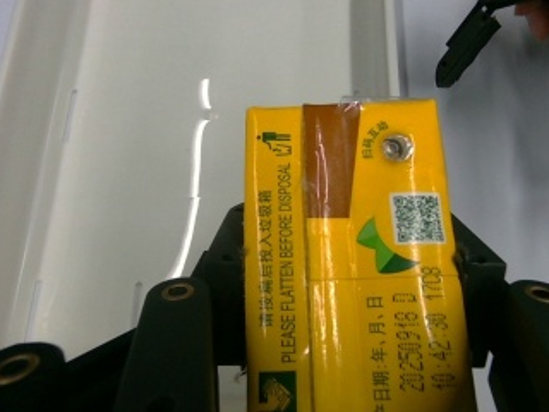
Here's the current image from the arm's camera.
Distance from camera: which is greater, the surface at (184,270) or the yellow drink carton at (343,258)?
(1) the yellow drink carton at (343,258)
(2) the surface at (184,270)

(2)

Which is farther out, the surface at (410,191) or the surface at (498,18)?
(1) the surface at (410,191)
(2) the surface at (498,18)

(2)

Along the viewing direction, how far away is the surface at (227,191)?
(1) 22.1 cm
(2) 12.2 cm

(1)

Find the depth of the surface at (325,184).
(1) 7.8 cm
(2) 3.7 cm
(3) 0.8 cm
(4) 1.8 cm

(1)

